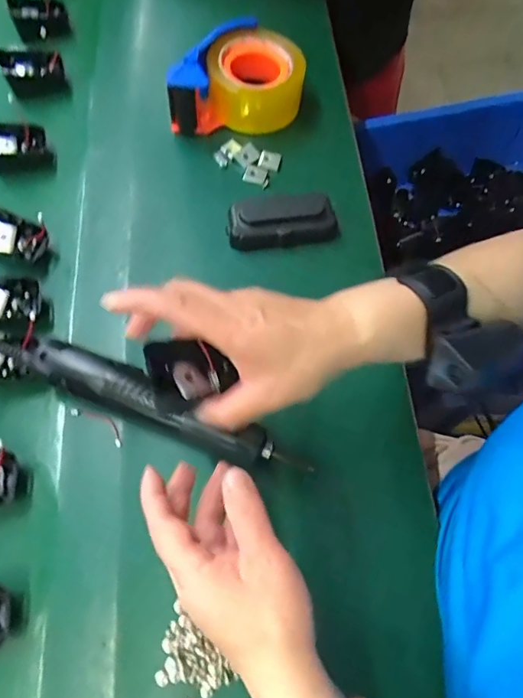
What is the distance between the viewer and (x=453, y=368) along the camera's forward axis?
0.261m

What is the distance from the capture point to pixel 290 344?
254mm

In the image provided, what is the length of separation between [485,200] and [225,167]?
58.3 cm

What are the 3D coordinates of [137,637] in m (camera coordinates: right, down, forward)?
(-0.090, 0.209, 0.336)

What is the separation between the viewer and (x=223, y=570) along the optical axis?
0.785 feet

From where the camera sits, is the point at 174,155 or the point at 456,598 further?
the point at 174,155

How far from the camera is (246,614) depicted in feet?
0.745

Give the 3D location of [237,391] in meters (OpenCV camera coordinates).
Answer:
(-0.014, 0.025, 0.272)

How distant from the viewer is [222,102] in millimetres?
495

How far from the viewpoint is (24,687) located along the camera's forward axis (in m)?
0.325

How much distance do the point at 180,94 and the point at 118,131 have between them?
0.143 m

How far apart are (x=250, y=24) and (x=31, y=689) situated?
0.635 meters

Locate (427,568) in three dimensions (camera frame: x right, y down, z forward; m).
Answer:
(0.126, 0.166, 0.350)

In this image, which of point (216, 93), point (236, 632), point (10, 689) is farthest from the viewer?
point (216, 93)

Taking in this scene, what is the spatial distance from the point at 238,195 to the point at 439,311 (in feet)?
0.915

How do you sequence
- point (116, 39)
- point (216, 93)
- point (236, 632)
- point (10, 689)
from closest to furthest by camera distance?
point (236, 632)
point (10, 689)
point (216, 93)
point (116, 39)

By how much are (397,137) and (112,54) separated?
1.608ft

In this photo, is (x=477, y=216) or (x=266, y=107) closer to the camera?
(x=266, y=107)

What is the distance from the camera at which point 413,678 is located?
319mm

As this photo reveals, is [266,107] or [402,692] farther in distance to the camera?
[266,107]

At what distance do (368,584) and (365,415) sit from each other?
126 millimetres

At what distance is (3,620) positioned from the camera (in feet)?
1.090

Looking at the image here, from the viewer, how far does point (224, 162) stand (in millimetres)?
497
